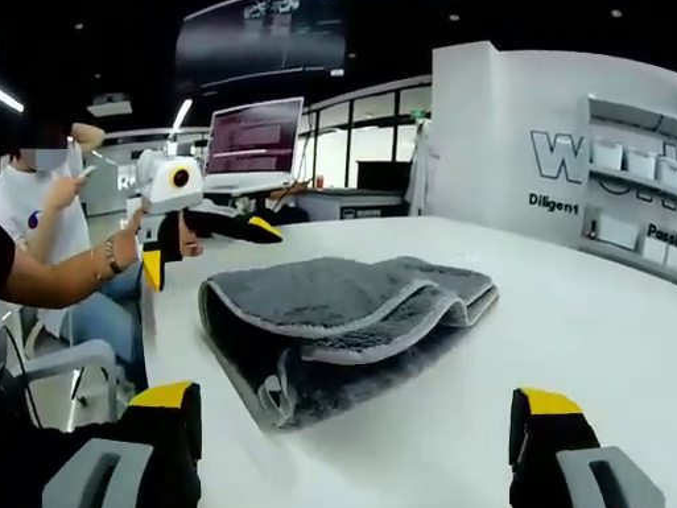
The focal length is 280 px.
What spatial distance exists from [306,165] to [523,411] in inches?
229.00

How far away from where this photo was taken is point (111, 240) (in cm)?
31.2

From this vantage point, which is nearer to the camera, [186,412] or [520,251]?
[186,412]

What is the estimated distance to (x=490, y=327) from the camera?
0.275m

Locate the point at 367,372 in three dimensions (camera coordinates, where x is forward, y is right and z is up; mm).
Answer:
(204, 22, -92)

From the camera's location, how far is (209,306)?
235 millimetres

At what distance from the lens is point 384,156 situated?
4.048 meters

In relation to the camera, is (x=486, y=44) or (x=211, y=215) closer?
(x=211, y=215)

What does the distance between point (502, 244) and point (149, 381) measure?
87.4 cm

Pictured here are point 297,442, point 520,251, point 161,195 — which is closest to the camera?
point 297,442

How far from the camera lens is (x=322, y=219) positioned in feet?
8.432

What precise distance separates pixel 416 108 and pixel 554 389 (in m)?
4.061

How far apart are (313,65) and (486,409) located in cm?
77.2

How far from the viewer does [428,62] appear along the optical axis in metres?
3.003

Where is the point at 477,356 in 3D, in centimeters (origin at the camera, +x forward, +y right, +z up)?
(22.3, 12.7, -9.4)

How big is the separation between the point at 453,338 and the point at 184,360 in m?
0.253

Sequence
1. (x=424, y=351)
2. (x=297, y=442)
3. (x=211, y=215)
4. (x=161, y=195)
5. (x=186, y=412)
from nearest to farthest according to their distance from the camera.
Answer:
(x=186, y=412) < (x=297, y=442) < (x=424, y=351) < (x=161, y=195) < (x=211, y=215)

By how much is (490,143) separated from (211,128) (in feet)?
7.991

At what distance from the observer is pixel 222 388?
17.7 centimetres

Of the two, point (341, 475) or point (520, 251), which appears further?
point (520, 251)

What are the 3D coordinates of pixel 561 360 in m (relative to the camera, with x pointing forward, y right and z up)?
(0.198, 0.221, -0.104)

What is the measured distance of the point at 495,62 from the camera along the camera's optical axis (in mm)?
1999

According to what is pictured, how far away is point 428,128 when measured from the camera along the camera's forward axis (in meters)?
2.622
